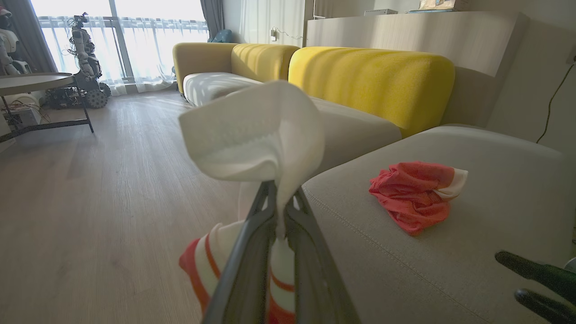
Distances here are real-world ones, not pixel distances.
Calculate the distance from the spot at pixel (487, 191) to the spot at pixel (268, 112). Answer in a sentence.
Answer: The direct distance between the spot at pixel (487, 191) and the spot at pixel (268, 112) works out to 68.1 centimetres.
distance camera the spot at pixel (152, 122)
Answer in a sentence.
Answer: The estimated depth of the spot at pixel (152, 122) from the camera is 199.3 centimetres.
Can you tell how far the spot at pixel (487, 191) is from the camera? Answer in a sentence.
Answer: Measured from the camera, the spot at pixel (487, 191) is 53.4 centimetres away.
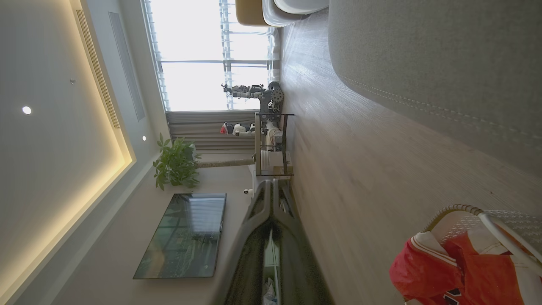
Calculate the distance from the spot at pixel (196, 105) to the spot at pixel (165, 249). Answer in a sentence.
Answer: The direct distance between the spot at pixel (196, 105) and the spot at pixel (165, 249) works out to 262.1 centimetres.
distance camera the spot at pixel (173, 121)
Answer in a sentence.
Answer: The estimated depth of the spot at pixel (173, 121) from the camera is 385.3 centimetres.
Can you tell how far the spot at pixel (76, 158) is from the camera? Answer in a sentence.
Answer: Measured from the camera, the spot at pixel (76, 158) is 256.8 centimetres away.
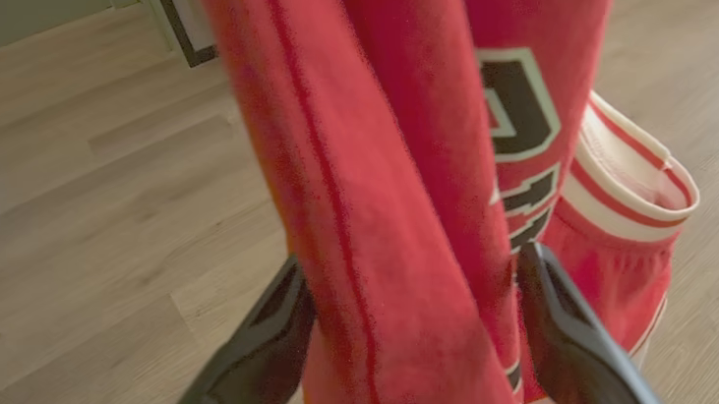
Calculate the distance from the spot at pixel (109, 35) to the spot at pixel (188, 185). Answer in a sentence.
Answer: The direct distance between the spot at pixel (109, 35) and the spot at pixel (188, 185) works out to 125.8 centimetres.
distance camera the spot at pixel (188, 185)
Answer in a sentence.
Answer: The estimated depth of the spot at pixel (188, 185) from the camera is 108.3 centimetres.
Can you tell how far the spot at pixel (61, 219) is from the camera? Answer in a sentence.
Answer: Measured from the camera, the spot at pixel (61, 219) is 107.2 centimetres away.
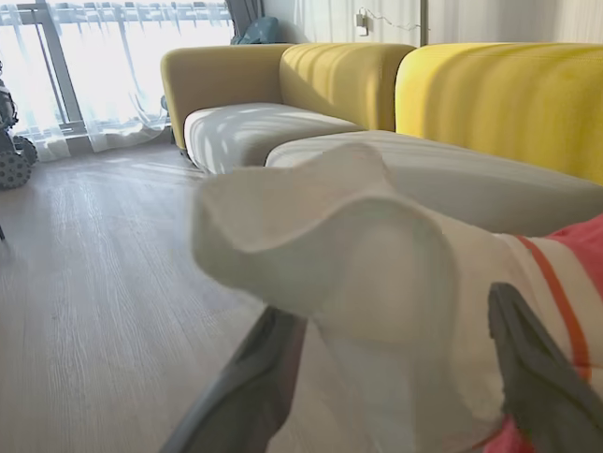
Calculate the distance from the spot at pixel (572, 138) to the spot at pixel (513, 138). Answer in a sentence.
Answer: The direct distance between the spot at pixel (572, 138) and the spot at pixel (513, 138) works out to 20.5 centimetres.
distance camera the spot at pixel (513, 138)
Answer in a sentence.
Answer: The estimated depth of the spot at pixel (513, 138) from the camera is 129.7 centimetres.
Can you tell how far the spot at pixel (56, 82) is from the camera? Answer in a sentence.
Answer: Measured from the camera, the spot at pixel (56, 82) is 347.7 centimetres away.
